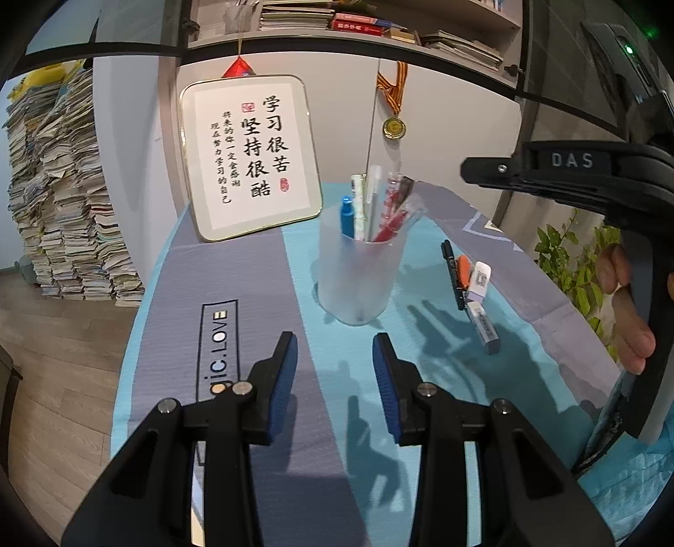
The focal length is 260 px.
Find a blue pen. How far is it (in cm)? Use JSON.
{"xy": [347, 215], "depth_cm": 16.5}
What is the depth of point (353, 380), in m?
0.196
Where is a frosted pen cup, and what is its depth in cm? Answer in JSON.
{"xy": [357, 272], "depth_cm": 19.9}
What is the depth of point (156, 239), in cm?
63.2
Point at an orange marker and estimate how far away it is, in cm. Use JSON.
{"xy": [462, 264], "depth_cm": 31.2}
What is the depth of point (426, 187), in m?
0.554
